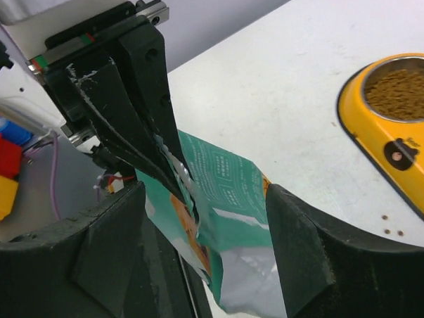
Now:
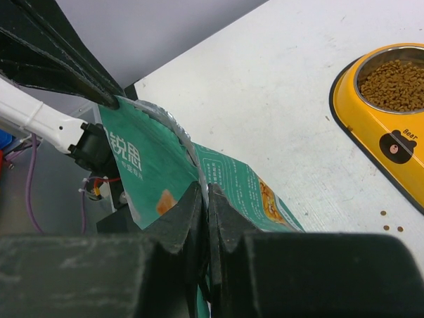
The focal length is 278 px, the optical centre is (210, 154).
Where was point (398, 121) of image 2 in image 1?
[401, 129]
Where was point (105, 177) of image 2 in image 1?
[119, 174]
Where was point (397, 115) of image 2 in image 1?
[401, 124]
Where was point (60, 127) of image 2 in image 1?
moved
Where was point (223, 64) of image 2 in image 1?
[234, 68]
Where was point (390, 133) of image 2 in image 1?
[394, 141]
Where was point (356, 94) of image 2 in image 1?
[362, 102]
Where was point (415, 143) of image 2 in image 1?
[417, 151]
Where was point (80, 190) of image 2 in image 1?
[95, 187]
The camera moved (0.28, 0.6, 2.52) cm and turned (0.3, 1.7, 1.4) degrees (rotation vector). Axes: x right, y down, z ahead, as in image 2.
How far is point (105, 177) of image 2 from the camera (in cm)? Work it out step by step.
Same point in image 1: (119, 174)
Lens distortion: small
With the camera's turn undone = (119, 174) rotated by (-0.3, -1.7, -1.4) degrees = (110, 178)
Parallax in x = 110 − 105 = 5 px, too small to triangulate
Depth by eye ≈ 60.8 cm
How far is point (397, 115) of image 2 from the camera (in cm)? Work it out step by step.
Same point in image 1: (401, 124)
Lens distortion: small
With the camera's turn undone = (401, 124) rotated by (-0.3, -1.7, -1.4) degrees = (388, 122)
Parallax in x = 388 − 397 = -9 px, too small to triangulate
Depth by eye ≈ 42.1 cm
